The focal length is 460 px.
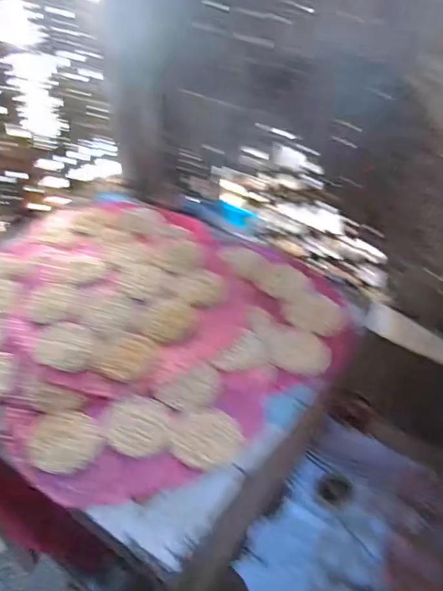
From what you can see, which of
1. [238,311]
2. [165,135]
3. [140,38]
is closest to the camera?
[238,311]

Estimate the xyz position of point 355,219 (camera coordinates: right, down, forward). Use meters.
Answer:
(0.257, -0.136, 0.915)

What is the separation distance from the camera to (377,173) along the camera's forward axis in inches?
34.18

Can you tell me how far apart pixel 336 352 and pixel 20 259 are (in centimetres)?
55.8

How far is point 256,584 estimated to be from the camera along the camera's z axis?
591mm

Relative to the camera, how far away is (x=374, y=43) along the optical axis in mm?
809

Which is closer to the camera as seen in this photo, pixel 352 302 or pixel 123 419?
pixel 123 419

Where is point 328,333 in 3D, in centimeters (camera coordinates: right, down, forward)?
(15.6, 6.1, 66.8)

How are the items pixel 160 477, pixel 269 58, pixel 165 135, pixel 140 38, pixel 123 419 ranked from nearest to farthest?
pixel 160 477, pixel 123 419, pixel 269 58, pixel 140 38, pixel 165 135

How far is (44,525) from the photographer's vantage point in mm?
1254

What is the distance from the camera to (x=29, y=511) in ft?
4.155

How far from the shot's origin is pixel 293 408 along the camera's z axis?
569 mm

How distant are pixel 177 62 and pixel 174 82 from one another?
0.040 metres

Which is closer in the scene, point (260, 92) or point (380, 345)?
point (380, 345)

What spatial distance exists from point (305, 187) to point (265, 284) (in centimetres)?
32.0

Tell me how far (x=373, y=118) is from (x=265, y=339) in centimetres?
46.0

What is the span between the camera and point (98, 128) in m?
1.148

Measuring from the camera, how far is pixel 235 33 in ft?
3.111

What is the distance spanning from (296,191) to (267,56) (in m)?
0.249

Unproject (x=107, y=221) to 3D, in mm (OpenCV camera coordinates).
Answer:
(-213, -129, 876)

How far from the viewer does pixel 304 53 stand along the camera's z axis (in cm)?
88.7

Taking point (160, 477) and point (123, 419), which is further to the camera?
point (123, 419)

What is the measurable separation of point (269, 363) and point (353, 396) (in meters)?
0.310
